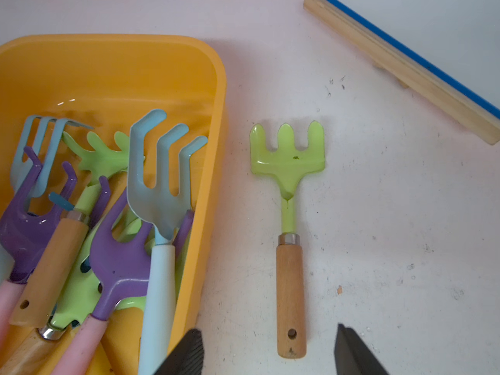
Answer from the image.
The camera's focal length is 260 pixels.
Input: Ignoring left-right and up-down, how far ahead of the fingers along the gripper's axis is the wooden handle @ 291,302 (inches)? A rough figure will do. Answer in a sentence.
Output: The along-axis distance from the fingertips to the wooden handle @ 291,302 works out to 3 inches.
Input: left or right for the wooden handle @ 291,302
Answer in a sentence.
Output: For alignment with the wooden handle @ 291,302, the direction of travel is right.
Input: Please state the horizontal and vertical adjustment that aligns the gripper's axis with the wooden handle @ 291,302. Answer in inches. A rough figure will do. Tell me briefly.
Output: Go 1 inch to the right and 3 inches down.
